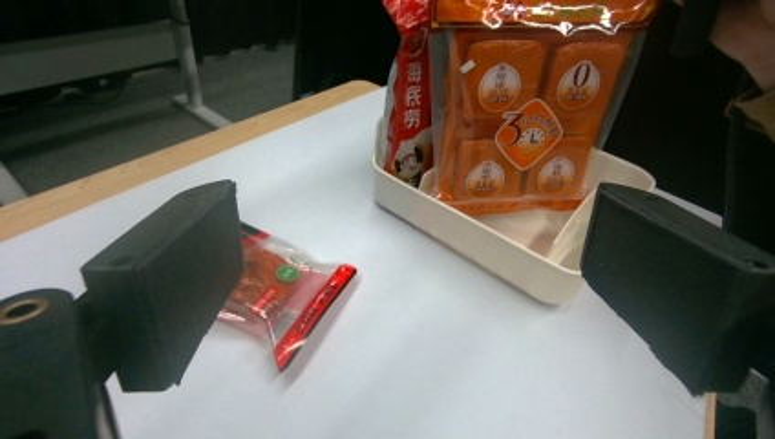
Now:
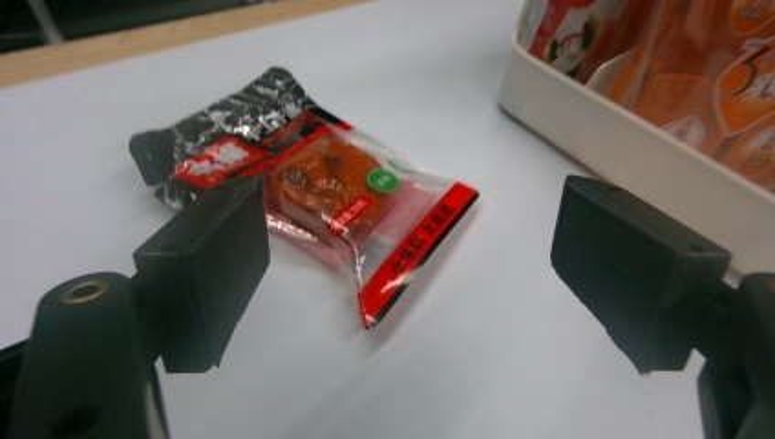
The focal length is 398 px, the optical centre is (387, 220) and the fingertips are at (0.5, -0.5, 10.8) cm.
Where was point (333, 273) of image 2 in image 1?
[258, 340]
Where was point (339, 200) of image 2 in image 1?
[257, 291]
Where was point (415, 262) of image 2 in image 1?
[310, 325]
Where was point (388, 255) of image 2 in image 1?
[293, 322]
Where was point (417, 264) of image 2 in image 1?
[312, 326]
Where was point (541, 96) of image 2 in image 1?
[397, 195]
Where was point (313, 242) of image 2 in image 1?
[242, 321]
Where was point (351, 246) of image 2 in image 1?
[267, 321]
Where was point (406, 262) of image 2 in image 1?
[305, 325]
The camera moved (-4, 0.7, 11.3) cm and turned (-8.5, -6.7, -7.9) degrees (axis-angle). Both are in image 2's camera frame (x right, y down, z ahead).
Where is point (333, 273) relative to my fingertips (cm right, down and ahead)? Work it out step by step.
In image 1: (258, 340)
Lens distortion: small
With the camera's turn undone = (258, 340) rotated by (8.5, 6.7, 7.9) degrees = (300, 261)
Disparity in x = 300 - 333 = -33 px
Pixels from centre = 300 - 387 = -87 px
Depth = (focal length * move right - pixels from centre * move ahead) / disparity = (398 * (-4) - (-87) * 11.3) / (-33) = (-1592 - (-983.1)) / (-33) = -608.9 / (-33) = 18.5 cm
Right of the camera = (x - centre x) * depth / focal length = (333 - 387) * 18.5 / 398 = -2.5 cm
Down from the camera = (y - centre y) * depth / focal length = (273 - 220) * 18.5 / 398 = 2.5 cm
From the fingertips = (right, down, depth) - fingertips = (-2.5, 2.5, 18.5) - (0.5, -0.5, 10.8) = (-3.0, 3.0, 7.7) cm
Between the fingers? no
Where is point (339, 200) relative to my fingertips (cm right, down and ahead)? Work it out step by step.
In image 1: (257, 291)
Lens distortion: small
With the camera's turn undone = (257, 291) rotated by (8.5, 6.7, 7.9) degrees = (304, 216)
Disparity in x = 304 - 339 = -35 px
Pixels from centre = 304 - 387 = -83 px
Depth = (focal length * move right - pixels from centre * move ahead) / disparity = (398 * (-4) - (-83) * 11.3) / (-35) = (-1592 - (-937.9)) / (-35) = -654.1 / (-35) = 18.7 cm
Right of the camera = (x - centre x) * depth / focal length = (339 - 387) * 18.7 / 398 = -2.3 cm
Down from the camera = (y - centre y) * depth / focal length = (200 - 220) * 18.7 / 398 = -0.9 cm
From the fingertips = (right, down, depth) - fingertips = (-2.3, -0.9, 18.7) - (0.5, -0.5, 10.8) = (-2.8, -0.4, 7.9) cm
Between the fingers? no
